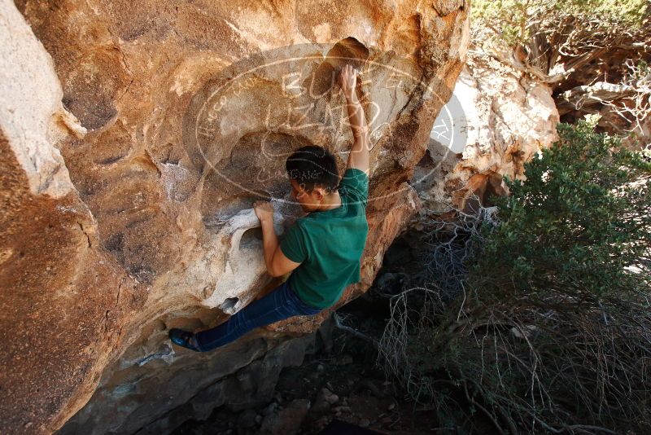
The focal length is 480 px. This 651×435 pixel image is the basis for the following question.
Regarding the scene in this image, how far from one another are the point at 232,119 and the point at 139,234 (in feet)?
2.06

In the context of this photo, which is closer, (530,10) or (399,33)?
(399,33)

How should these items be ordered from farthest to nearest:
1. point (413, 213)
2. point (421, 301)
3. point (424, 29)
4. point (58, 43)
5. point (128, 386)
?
point (421, 301)
point (413, 213)
point (128, 386)
point (424, 29)
point (58, 43)

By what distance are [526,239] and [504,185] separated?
1907 mm

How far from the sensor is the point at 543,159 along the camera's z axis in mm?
3176

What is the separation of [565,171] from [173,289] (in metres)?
2.47

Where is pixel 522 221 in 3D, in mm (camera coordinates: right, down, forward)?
(1267, 24, 3059)

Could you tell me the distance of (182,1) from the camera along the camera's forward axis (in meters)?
1.67

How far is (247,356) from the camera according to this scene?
355 centimetres

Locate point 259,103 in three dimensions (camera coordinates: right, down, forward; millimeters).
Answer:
(-292, -500, 2098)

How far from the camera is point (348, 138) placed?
8.07 ft

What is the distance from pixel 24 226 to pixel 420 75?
1909mm

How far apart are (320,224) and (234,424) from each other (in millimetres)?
2422

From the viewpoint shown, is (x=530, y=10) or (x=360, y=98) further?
(x=530, y=10)

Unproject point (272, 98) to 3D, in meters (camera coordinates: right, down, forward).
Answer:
(-0.24, -0.53, 2.11)

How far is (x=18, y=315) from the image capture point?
4.60ft

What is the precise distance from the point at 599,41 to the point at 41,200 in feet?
19.6

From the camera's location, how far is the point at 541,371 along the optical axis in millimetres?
3082

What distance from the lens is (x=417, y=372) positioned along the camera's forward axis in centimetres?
389

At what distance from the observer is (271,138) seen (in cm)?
228

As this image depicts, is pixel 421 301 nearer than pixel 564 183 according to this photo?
No

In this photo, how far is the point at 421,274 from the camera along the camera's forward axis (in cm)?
454

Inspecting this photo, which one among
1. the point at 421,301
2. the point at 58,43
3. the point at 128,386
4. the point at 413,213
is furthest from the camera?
the point at 421,301
